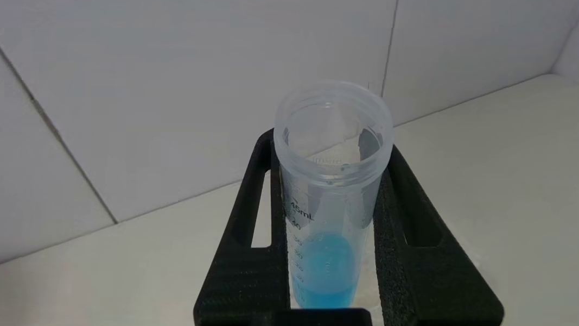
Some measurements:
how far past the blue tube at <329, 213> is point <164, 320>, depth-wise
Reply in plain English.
The gap is 28.0 centimetres.
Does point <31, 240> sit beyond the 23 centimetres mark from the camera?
Yep
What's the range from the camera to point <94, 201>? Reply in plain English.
42.5 centimetres.
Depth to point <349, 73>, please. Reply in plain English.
It's 45.4 centimetres away.
